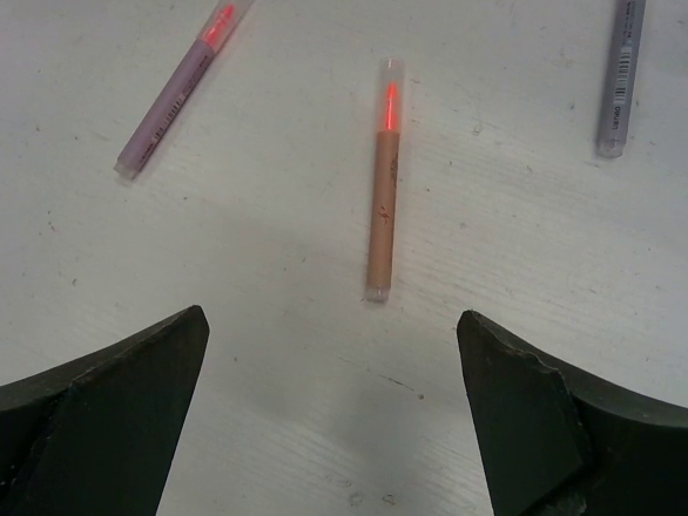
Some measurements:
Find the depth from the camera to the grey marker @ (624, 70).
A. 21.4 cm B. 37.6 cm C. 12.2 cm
A
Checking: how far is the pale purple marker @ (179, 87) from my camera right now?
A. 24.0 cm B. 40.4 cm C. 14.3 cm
A
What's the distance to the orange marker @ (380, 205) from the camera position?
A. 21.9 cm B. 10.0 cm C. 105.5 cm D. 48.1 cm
A
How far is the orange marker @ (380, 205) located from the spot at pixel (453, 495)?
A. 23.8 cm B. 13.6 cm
B
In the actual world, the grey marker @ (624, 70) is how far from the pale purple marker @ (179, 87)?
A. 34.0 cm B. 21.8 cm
B
